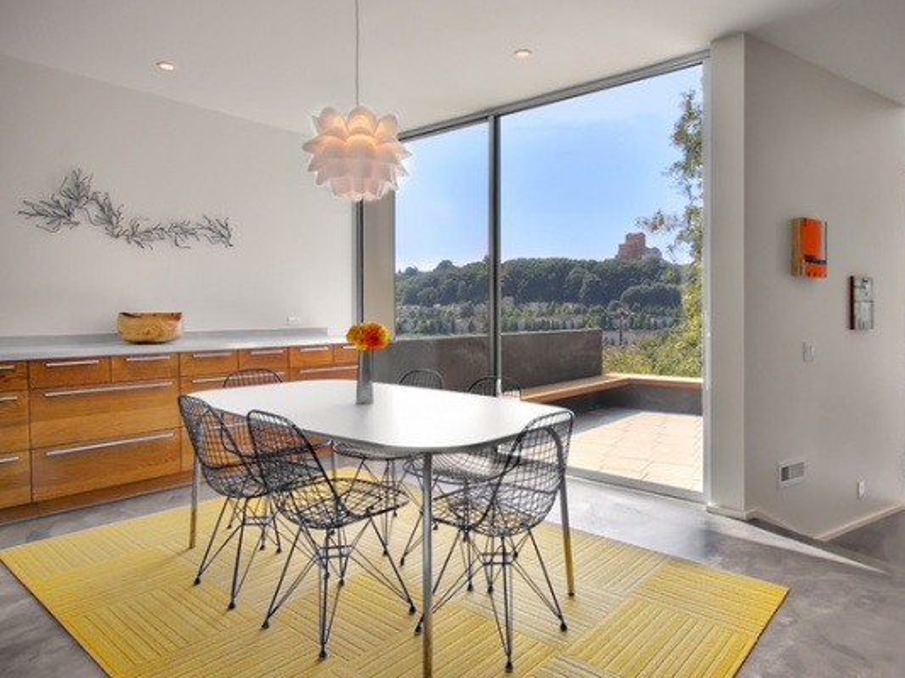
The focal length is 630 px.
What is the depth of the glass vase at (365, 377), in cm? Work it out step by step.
Opposite edges: (364, 350), (364, 405)
Physical span ≈ 26.6 cm
Span in the image = 405 − 350 = 55 px
Depth = focal length × physical span / span in the image = 630 × 26.6 / 55 = 304.7 cm
